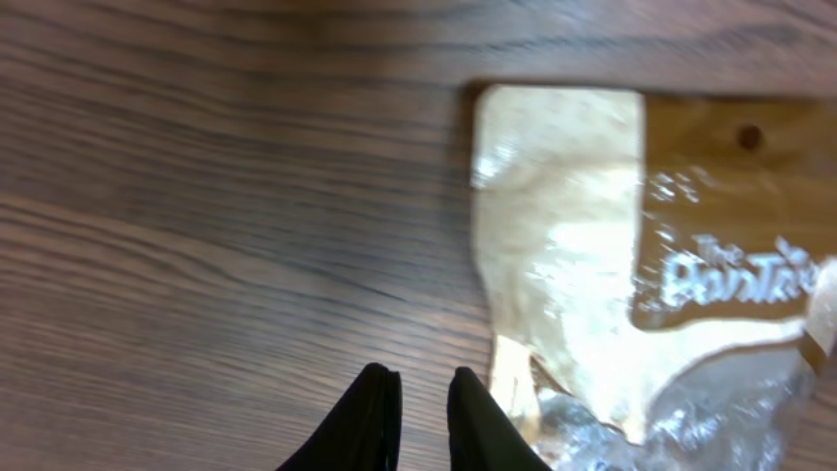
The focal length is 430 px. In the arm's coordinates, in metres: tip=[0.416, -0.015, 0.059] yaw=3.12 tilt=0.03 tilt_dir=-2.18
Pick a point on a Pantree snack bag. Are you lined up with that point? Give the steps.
Pantree snack bag: pixel (655, 233)
Spot straight below the gripper: (414, 254)
Error right in the image ~ 0.065 m
Error up in the image ~ 0.024 m
Image right, in the arm's axes = (cos(yaw), sin(yaw)) = (cos(3.12), sin(3.12)) = (-1.000, 0.022)
Image up, in the arm's axes = (-sin(yaw), cos(yaw)) = (-0.022, -1.000)
Move = error right * image right + error up * image up = 0.065 * (-1.000, 0.022) + 0.024 * (-0.022, -1.000) = (-0.066, -0.023) m
Goal = tip + move = (0.416, -0.015) + (-0.066, -0.023) = (0.350, -0.038) m
Length of the move = sqrt((-0.066)**2 + (-0.023)**2) = 0.070 m
Lined up (within 0.02 m)? 0.070 >= 0.02, so no
